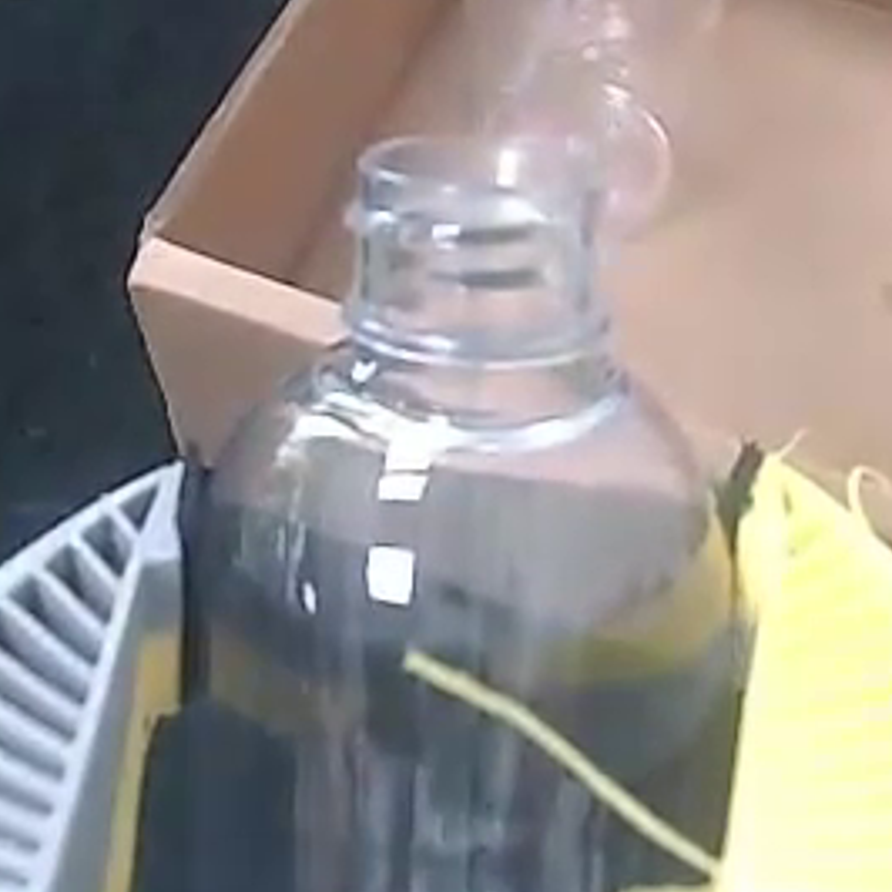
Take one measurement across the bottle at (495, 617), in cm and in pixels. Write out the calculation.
True size ~ 4.2 cm
Endpoints: (189, 617), (732, 617)
Apparent size = 732 - 189 = 543 px
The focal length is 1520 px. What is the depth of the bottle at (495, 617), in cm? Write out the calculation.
Depth = focal length * true size / apparent size = 1520 * 4.2 / 543 = 11.8 cm
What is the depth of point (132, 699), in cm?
10.6
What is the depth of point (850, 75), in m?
0.307
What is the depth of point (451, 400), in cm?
11.4
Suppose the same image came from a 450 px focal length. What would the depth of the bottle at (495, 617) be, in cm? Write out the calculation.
Depth = focal length * true size / apparent size = 450 * 4.2 / 543 = 3.5 cm
